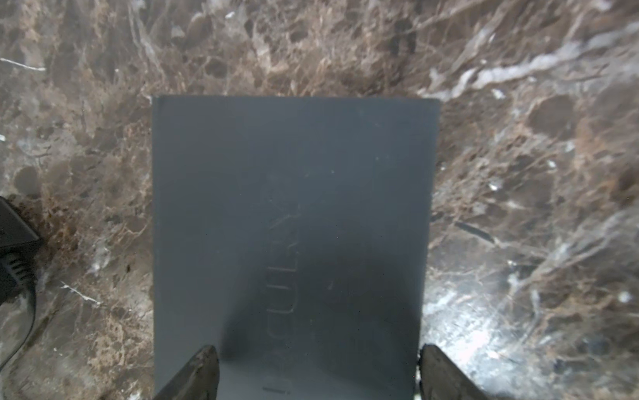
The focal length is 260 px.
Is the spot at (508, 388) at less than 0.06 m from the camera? no
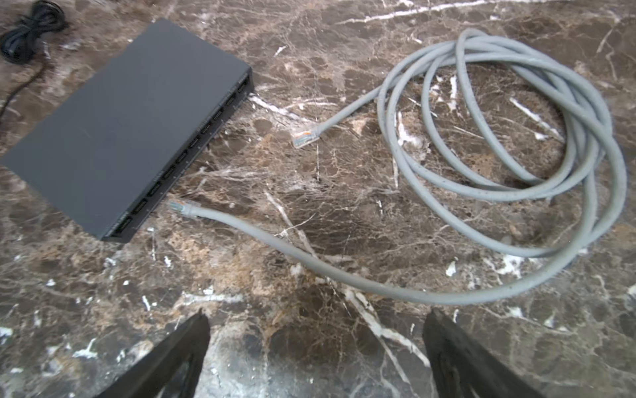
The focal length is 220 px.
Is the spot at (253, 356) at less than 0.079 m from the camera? no
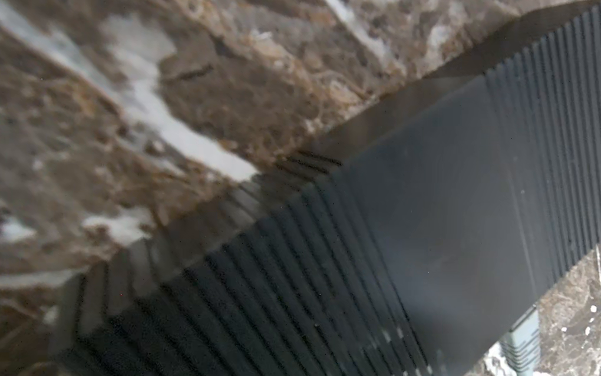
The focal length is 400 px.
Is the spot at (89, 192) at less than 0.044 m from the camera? no
